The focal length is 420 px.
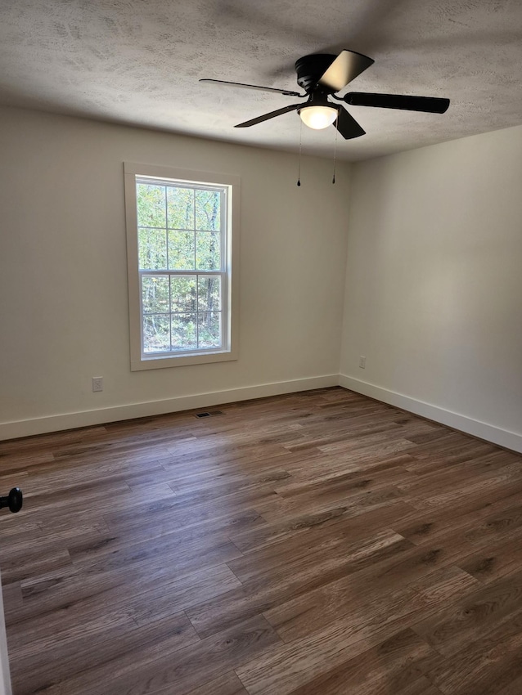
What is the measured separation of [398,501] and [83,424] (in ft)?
8.58

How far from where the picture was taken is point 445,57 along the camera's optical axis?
2.16 metres

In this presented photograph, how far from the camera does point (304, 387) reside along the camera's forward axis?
192 inches

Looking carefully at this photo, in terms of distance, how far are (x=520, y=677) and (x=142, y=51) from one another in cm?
316

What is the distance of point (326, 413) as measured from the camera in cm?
418

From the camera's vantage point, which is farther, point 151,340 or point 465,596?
point 151,340

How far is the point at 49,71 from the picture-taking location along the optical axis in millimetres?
2400

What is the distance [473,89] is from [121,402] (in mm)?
3490

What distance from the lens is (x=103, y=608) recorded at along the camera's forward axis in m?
1.77

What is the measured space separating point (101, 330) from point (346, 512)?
244 cm

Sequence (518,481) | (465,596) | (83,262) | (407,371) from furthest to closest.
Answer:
(407,371), (83,262), (518,481), (465,596)

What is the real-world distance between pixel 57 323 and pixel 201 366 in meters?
1.35

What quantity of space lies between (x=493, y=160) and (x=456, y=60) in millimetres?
1435

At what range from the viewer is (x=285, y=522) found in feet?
7.81

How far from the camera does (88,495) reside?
2614 millimetres

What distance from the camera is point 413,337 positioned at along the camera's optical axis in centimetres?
416

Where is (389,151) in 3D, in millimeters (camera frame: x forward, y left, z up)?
(4111, -1245, 1903)

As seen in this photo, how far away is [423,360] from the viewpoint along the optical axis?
4074 millimetres

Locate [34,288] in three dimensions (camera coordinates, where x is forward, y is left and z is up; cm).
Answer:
(328, 175, 46)

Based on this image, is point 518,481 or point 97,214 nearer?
point 518,481

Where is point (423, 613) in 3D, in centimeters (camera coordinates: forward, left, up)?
(178, -68, -112)

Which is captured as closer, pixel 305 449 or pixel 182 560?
pixel 182 560

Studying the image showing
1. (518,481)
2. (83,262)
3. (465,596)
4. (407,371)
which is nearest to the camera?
(465,596)
